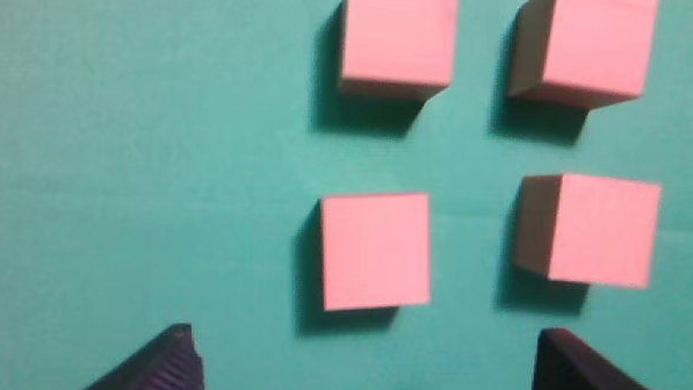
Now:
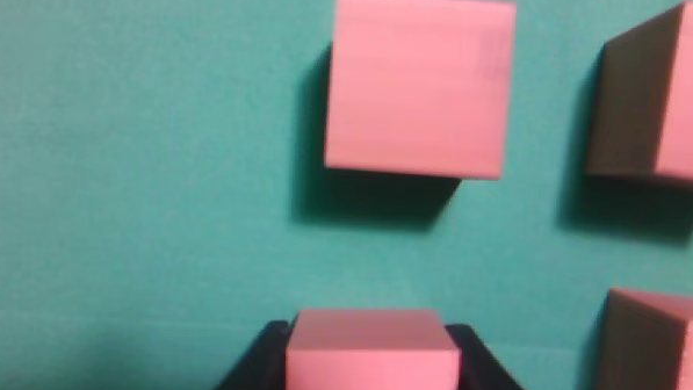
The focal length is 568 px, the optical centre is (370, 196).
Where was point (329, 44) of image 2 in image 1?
[338, 5]
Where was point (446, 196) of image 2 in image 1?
[415, 113]
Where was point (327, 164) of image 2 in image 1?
[343, 77]
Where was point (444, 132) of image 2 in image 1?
[416, 56]
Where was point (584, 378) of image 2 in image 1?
[509, 236]
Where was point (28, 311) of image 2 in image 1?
[124, 194]
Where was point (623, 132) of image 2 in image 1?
[529, 63]
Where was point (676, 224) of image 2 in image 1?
[567, 131]
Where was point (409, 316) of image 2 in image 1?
[392, 192]
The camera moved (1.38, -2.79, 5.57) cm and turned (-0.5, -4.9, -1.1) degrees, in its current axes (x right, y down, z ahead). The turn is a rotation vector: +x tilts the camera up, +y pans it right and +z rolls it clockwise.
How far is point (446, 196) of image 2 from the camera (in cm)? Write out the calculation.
In image 1: (415, 113)
Lens distortion: small
With the camera's turn undone = (415, 113) rotated by (0.5, 4.9, 1.1) degrees = (466, 108)
Parallax in y = 108 - 196 = -88 px
Pixels from centre = 108 - 196 = -88 px
Depth = (focal length * move down - pixels from centre * move ahead) / parallax = (568 * (-2.79) - (-88) * 5.57) / (-88) = (-1584.72 - (-490.16)) / (-88) = -1094.56 / (-88) = 12.4 cm
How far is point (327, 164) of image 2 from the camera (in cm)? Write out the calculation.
In image 1: (343, 77)
Lens distortion: small
With the camera's turn undone = (343, 77) rotated by (0.5, 4.9, 1.1) degrees = (394, 72)
Parallax in y = 72 - 164 = -92 px
Pixels from centre = 72 - 196 = -124 px
Depth = (focal length * move down - pixels from centre * move ahead) / parallax = (568 * (-2.79) - (-124) * 5.57) / (-92) = (-1584.72 - (-690.68)) / (-92) = -894.04 / (-92) = 9.7 cm
